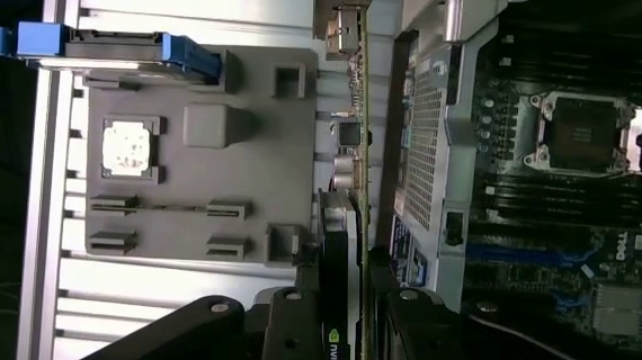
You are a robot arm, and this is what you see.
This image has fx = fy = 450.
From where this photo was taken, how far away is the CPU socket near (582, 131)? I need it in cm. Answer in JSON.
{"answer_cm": 40.6}

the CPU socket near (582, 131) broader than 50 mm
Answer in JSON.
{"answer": true}

